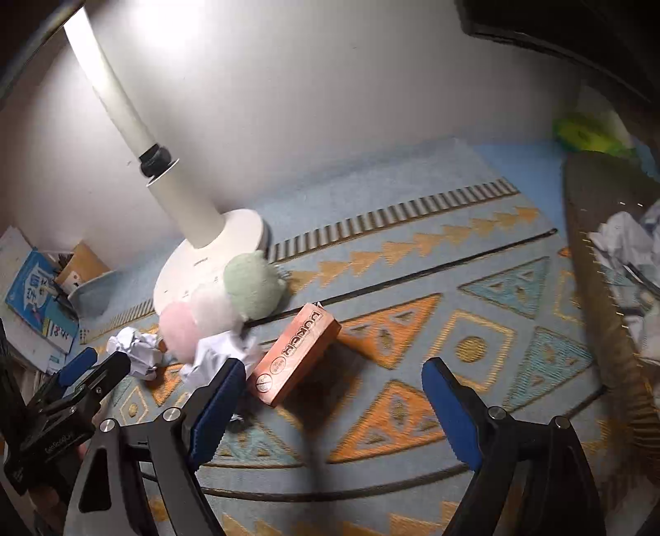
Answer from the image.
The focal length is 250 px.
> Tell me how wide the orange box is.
Around 0.9 inches
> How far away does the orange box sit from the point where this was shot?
Around 4.8 inches
